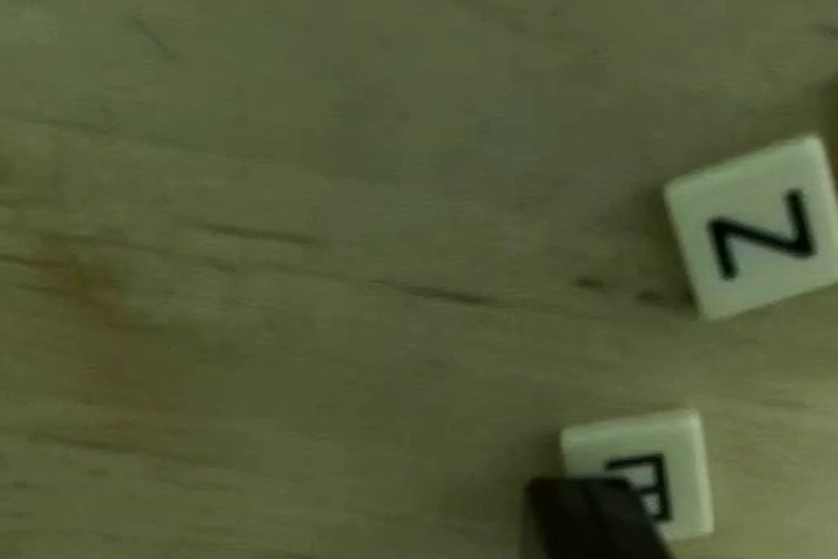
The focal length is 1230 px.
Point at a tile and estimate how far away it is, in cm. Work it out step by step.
Pixel: (755, 208)
Edges: (739, 158), (783, 299)
Size in pixels = sqrt((783 - 739)**2 + (299 - 158)**2) = 148 px
Real size ~ 1.9 cm
Depth = focal length * real size / size in pixels = 1230 * 1.9 / 148 = 15.8 cm
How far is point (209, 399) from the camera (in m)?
0.174
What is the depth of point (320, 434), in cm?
17.5
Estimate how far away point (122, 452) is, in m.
0.179
